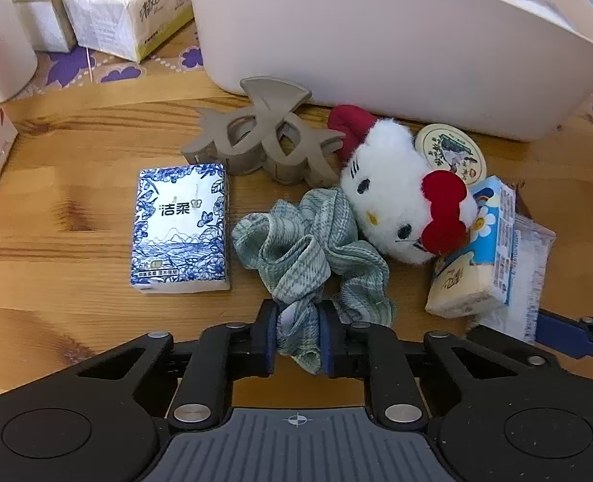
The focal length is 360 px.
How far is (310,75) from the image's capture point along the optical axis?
19.2 centimetres

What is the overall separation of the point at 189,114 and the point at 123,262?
10.6 centimetres

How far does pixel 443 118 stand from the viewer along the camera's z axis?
0.229 meters

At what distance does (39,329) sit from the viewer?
14.9 cm

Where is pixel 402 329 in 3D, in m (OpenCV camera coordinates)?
(0.057, 0.048, 0.183)

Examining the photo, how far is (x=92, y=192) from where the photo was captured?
0.189m

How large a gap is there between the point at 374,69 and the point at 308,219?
0.100m

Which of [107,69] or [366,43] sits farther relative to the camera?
[107,69]

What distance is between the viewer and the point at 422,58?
175mm

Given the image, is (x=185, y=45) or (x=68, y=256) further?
(x=185, y=45)

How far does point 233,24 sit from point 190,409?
6.80 inches

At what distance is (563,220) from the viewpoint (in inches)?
9.29

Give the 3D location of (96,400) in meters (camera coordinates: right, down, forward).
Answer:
(-0.042, 0.033, 0.060)

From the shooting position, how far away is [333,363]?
98 millimetres

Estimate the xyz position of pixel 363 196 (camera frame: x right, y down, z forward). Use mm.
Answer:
(32, -21, 169)

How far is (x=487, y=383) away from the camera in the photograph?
66mm

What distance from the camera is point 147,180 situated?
180 mm

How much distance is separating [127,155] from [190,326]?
115 mm

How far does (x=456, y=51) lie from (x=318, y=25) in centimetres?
8.0

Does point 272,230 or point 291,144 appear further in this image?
point 291,144

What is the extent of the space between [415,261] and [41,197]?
0.732ft
